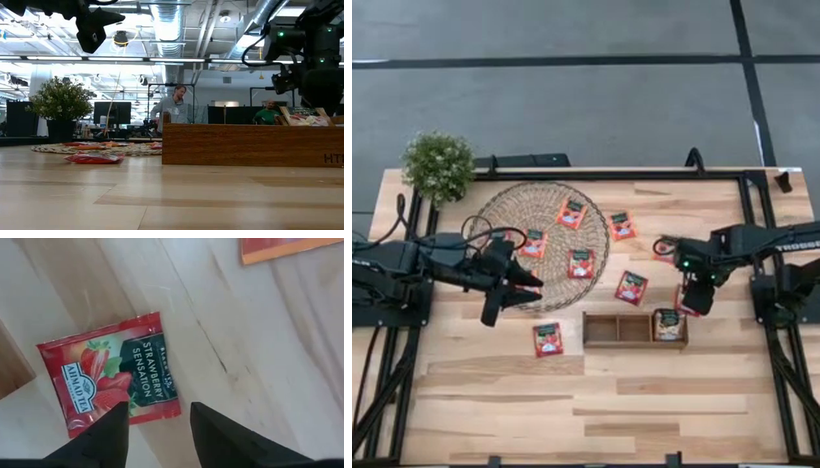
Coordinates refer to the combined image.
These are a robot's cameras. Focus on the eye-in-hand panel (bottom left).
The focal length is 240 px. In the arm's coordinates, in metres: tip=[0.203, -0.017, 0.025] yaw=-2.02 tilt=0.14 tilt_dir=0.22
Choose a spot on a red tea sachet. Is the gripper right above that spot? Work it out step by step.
Red tea sachet: at (109, 372)
Where the gripper would land: (162, 385)
Error right in the image ≈ -0.032 m
Error up in the image ≈ 0.008 m
Image right, in the arm's axes = (cos(yaw), sin(yaw)) = (cos(-2.02), sin(-2.02)) = (-0.434, -0.901)
Image up, in the arm's axes = (-sin(yaw), cos(yaw)) = (0.901, -0.434)
Move = error right * image right + error up * image up = -0.032 * (-0.434, -0.901) + 0.008 * (0.901, -0.434) = (0.021, 0.025) m
New position = tip + move = (0.203, -0.017) + (0.021, 0.025) = (0.224, 0.008) m
Length of the move = sqrt(0.021^2 + 0.025^2) = 0.033 m
Lined up (within 0.02 m)? 0.033 >= 0.02, so no
